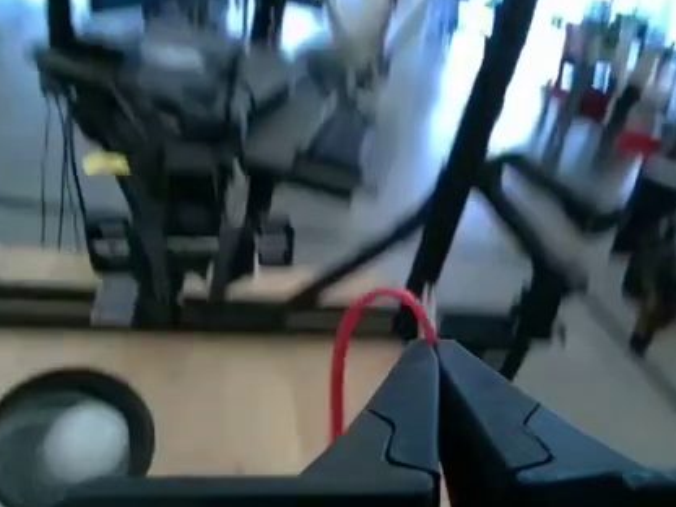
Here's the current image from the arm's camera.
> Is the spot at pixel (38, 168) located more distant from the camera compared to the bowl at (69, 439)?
Yes.
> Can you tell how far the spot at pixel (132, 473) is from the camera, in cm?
Looks like 40.0 centimeters.
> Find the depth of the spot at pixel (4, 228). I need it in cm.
I'd estimate 238.2 centimeters.
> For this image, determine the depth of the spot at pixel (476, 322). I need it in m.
About 0.940 meters.
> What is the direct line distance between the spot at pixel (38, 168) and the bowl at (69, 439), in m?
2.851 meters
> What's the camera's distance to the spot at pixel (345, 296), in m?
0.910 meters, roughly.
